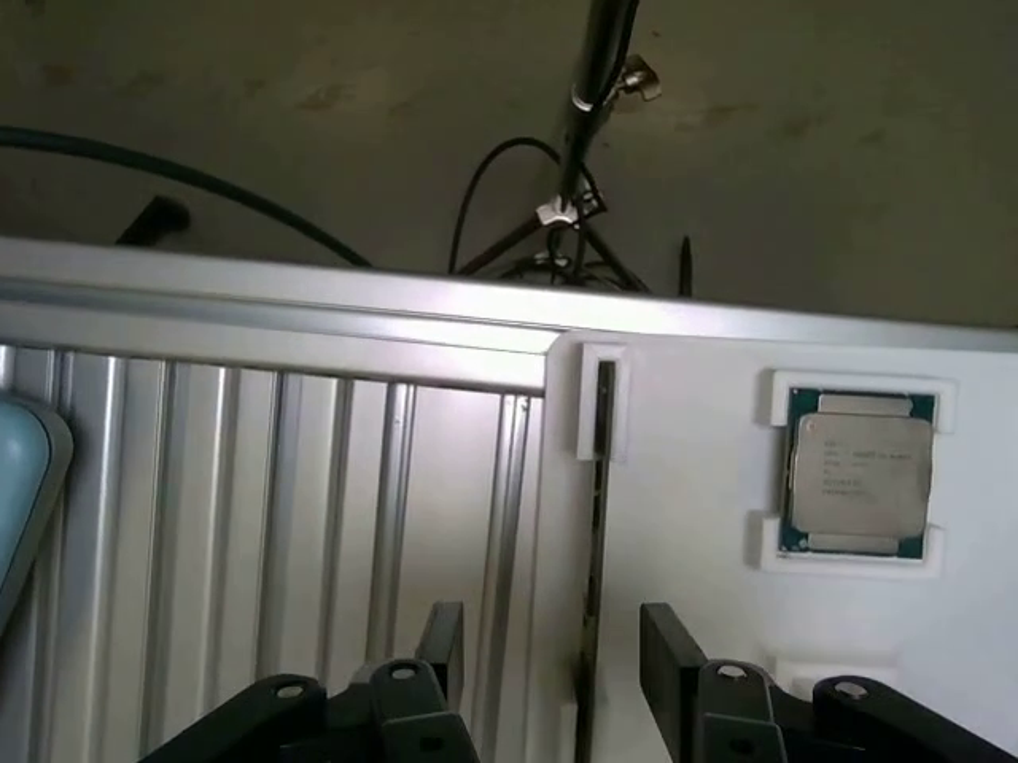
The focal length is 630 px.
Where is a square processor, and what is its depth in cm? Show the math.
Pixel: (861, 445)
Endpoints: (853, 554), (861, 393)
Size in the image = sqrt((861 - 853)**2 + (554 - 393)**2) = 161 px
Physical size ~ 5.1 cm
Depth = focal length * physical size / size in the image = 630 * 5.1 / 161 = 20.0 cm
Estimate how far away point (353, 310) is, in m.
0.218
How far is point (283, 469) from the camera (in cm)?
21.9
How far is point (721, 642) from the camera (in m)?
0.207
